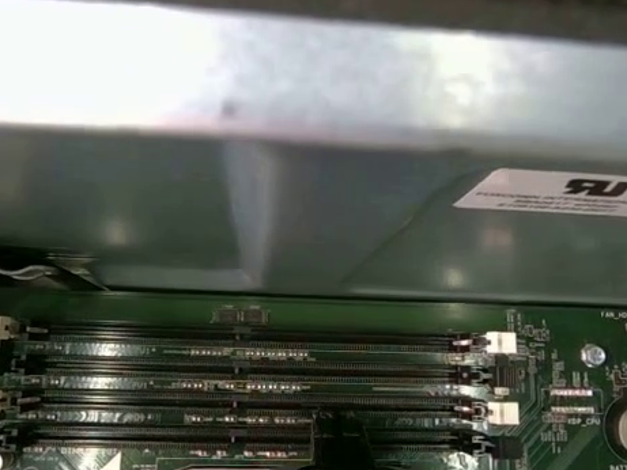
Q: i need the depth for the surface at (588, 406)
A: roughly 7.0 inches
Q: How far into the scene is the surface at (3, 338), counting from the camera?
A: roughly 5.9 inches
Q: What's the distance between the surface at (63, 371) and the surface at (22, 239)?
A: roughly 2.2 inches
